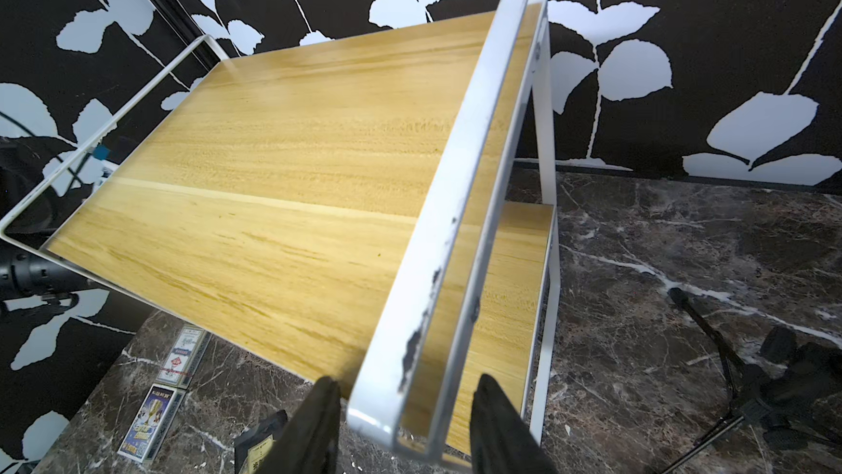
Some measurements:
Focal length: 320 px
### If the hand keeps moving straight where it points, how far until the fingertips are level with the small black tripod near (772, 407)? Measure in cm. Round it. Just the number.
9

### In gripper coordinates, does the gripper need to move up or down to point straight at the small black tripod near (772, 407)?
down

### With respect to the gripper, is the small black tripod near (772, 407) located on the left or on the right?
right

